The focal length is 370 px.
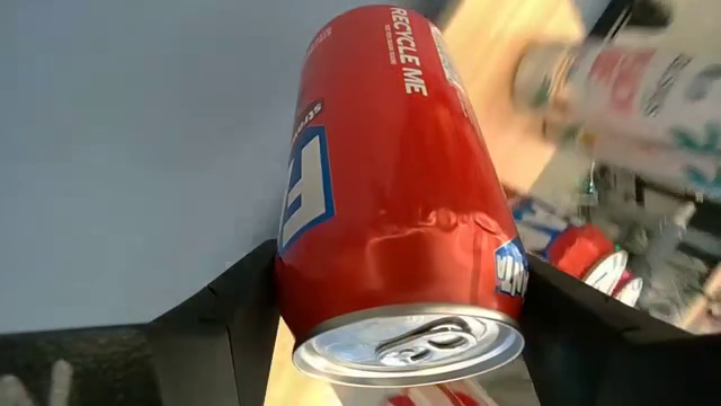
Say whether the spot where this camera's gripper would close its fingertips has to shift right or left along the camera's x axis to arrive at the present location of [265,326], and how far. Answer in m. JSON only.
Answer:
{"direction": "left", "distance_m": 0.035}

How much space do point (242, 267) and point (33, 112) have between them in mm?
164

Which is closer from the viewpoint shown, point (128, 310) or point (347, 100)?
point (347, 100)

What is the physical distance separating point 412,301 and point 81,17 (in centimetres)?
20.1

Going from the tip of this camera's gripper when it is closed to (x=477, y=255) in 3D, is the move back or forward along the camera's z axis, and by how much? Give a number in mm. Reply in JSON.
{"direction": "back", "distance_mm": 36}

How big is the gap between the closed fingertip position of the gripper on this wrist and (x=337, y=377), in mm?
35

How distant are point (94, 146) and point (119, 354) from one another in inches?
7.62

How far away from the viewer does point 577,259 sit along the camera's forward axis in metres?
0.205

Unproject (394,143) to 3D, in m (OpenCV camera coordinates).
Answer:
(0.007, -0.014, 0.084)

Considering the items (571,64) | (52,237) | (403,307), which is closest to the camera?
(403,307)

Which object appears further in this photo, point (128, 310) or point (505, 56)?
point (505, 56)

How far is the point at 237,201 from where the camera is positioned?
249 millimetres

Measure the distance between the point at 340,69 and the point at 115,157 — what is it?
6.30 inches

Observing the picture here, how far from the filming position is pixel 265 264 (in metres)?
0.089

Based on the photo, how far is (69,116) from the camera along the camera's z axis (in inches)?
7.04

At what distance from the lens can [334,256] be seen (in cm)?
7.3

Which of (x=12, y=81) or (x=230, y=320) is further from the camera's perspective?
(x=12, y=81)

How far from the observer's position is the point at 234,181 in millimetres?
242

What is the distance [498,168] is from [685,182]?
5.16 inches

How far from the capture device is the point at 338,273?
71 mm

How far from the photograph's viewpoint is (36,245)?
0.631 ft

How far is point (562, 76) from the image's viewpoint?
0.776ft

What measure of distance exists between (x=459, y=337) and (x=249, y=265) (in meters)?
0.051

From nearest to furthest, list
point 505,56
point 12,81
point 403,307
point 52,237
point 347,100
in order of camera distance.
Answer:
point 403,307, point 347,100, point 12,81, point 52,237, point 505,56

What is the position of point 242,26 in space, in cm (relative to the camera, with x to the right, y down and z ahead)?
(-7.0, -10.2, 20.6)

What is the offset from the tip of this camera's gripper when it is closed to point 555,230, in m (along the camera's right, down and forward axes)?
(0.101, -0.004, 0.102)

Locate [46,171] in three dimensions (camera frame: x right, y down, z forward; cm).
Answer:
(-16.1, -1.7, 18.2)
